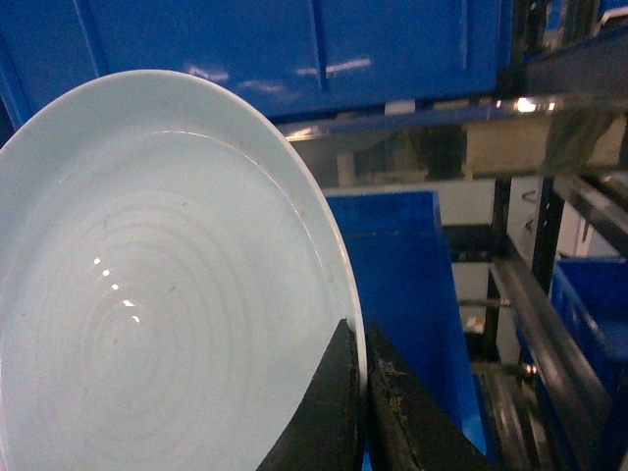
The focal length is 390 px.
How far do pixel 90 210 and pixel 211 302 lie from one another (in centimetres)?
6.7

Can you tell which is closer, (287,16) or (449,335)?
(287,16)

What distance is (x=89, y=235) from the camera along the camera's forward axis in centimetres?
14.8

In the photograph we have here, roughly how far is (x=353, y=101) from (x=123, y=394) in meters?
0.253

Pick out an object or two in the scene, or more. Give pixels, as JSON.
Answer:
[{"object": "blue tray", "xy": [400, 285]}]

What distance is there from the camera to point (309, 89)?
303 millimetres

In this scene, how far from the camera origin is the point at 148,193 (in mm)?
139

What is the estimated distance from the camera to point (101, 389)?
0.447 feet

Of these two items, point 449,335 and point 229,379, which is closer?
point 229,379

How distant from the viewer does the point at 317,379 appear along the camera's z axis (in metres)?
0.076

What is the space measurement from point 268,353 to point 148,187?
74 mm

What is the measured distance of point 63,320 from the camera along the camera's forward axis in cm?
14.7

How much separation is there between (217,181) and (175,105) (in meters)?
0.026

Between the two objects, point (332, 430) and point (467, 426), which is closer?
point (332, 430)

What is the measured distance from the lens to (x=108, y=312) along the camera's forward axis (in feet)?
0.456

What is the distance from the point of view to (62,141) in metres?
0.143

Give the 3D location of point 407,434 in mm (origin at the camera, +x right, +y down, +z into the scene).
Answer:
(15, 31, 65)

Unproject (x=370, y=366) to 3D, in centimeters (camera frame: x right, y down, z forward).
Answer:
(1.1, 2.5, 8.2)
